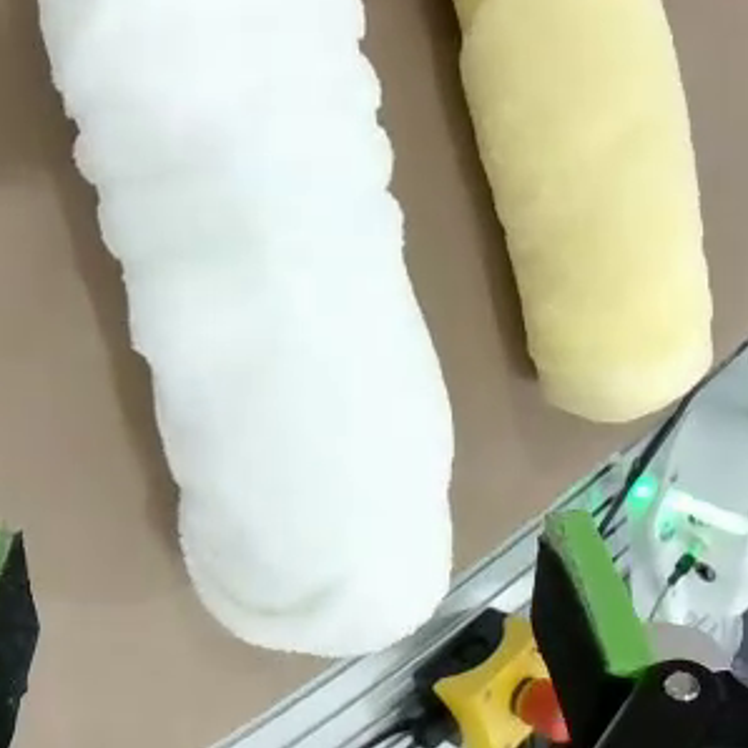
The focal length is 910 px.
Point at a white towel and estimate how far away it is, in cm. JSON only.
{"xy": [259, 327], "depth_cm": 22.6}
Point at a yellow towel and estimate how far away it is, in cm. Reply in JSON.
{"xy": [573, 129], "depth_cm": 30.0}
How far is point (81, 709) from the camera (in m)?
0.279
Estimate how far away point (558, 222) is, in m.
0.316
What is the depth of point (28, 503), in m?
0.262
